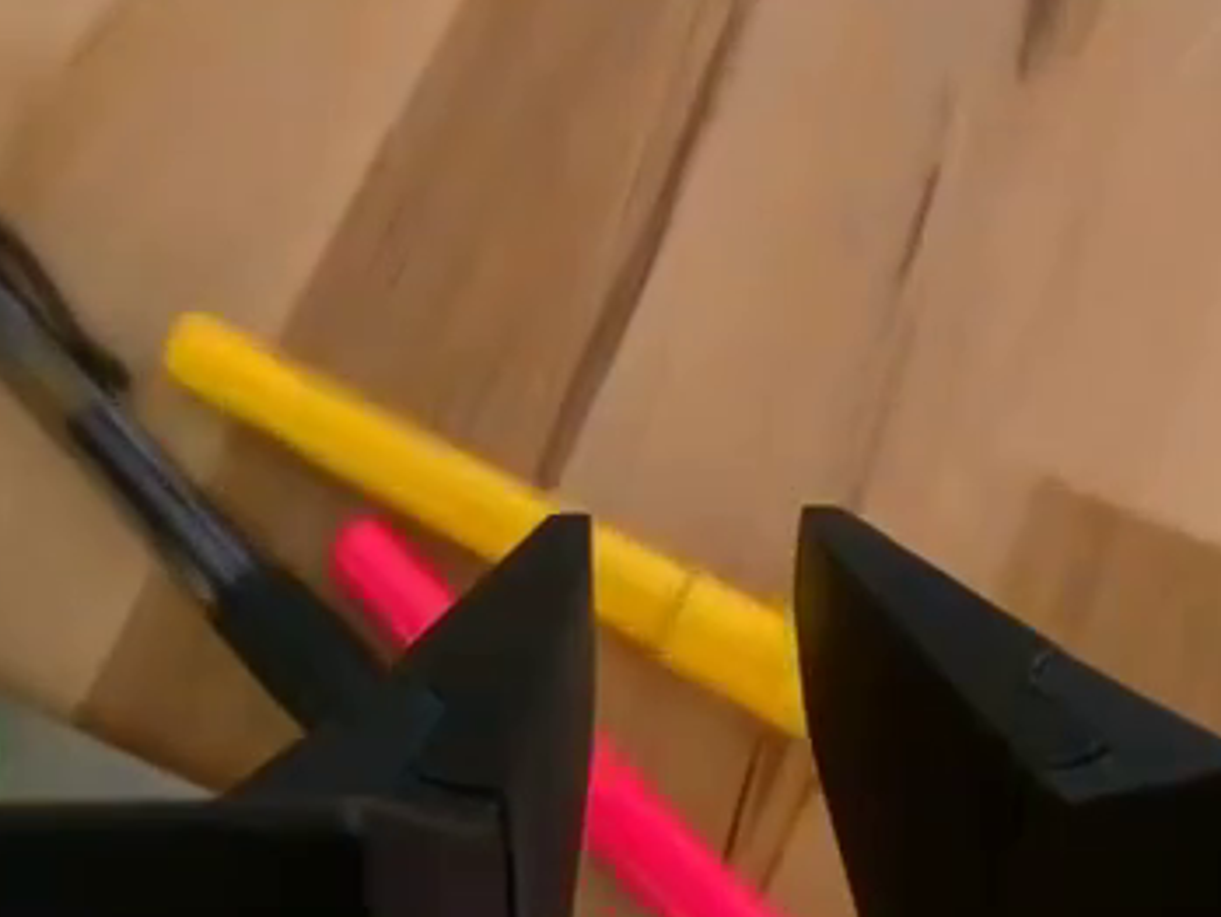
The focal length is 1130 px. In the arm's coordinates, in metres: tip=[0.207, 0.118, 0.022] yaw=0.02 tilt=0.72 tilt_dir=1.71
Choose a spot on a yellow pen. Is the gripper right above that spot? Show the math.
Yellow pen: pixel (673, 607)
Where the gripper would land: (694, 596)
Gap right in the image ≈ -0.003 m
Gap up in the image ≈ -0.001 m
Image right, in the arm's axes = (cos(yaw), sin(yaw)) = (cos(0.02), sin(0.02)) = (1.000, 0.020)
Image up, in the arm's axes = (-sin(yaw), cos(yaw)) = (-0.020, 1.000)
Move = gap right × image right + gap up × image up = -0.003 × (1.000, 0.020) + (-0.001) × (-0.020, 1.000) = (-0.003, -0.001) m
New position = tip + move = (0.207, 0.118) + (-0.003, -0.001) = (0.204, 0.117) m
Length of the move = √((-0.003)² + (-0.001)²) = 0.003 m
Lined up (within 0.02 m)? 0.003 < 0.02, so yes
